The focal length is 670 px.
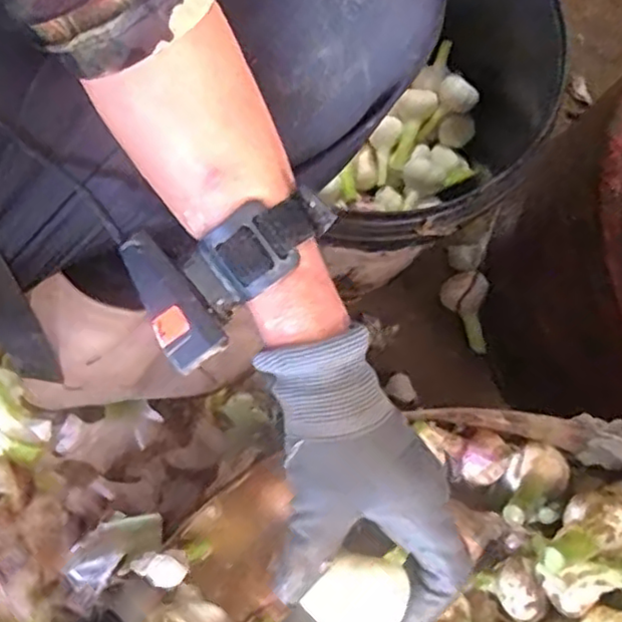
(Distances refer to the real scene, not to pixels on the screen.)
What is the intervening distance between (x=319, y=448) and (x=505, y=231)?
28.14 inches

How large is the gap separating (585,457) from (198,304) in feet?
1.290

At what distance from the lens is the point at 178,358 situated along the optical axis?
12.27 inches

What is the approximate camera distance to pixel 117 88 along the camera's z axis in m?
0.282

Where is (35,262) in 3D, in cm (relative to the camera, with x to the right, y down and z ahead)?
(-15.8, -2.8, 36.8)

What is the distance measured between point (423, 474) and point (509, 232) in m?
0.689

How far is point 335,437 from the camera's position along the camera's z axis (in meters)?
0.295

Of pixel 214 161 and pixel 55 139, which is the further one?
pixel 55 139

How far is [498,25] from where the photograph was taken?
0.745 meters

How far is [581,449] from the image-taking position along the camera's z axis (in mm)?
557

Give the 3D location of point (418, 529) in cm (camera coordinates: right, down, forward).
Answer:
(4.6, 9.6, 29.8)

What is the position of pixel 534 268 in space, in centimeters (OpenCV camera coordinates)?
(28.6, -5.4, 91.2)

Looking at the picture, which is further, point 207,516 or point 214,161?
point 207,516

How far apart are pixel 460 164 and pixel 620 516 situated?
1.483 ft

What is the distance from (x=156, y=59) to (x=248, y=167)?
0.188 feet

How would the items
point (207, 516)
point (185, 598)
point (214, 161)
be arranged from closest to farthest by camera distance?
point (214, 161), point (185, 598), point (207, 516)

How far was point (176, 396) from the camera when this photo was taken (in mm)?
570

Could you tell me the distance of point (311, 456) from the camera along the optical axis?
0.295 meters

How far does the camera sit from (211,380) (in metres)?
0.571

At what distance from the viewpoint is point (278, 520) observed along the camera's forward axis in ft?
1.823

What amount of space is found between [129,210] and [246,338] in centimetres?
23.4

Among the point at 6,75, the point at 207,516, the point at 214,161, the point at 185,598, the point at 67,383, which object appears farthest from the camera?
the point at 207,516

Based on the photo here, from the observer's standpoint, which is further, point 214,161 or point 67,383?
point 67,383
